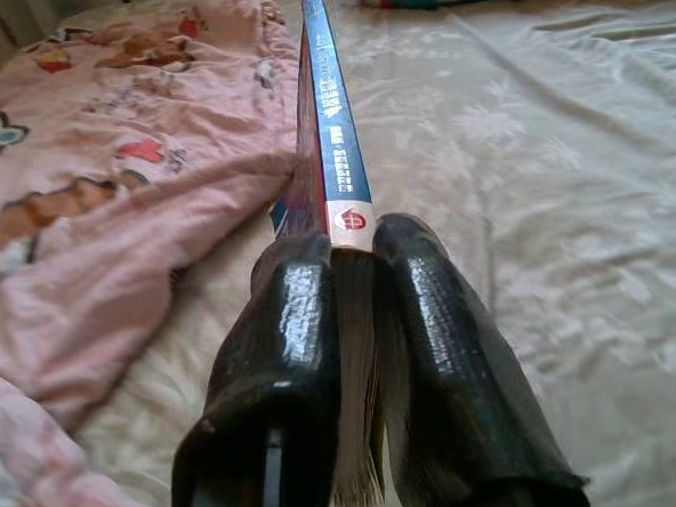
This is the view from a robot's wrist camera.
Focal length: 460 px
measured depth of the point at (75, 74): 842 mm
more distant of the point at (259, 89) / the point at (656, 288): the point at (259, 89)
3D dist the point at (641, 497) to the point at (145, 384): 344 mm
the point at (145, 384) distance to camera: 355 mm
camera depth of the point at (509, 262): 416 mm
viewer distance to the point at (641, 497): 271 mm
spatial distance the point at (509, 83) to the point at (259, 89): 376 mm
